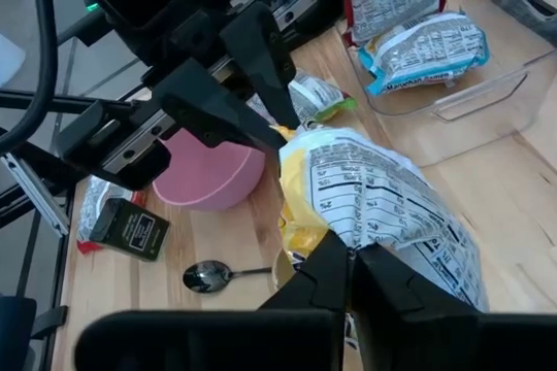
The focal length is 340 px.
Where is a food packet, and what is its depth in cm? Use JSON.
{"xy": [434, 46], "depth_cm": 36.7}
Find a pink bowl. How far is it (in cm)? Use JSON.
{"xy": [209, 178], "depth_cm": 45.5}
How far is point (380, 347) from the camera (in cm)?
6.9
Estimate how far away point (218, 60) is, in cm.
18.9
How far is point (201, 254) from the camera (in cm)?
42.2
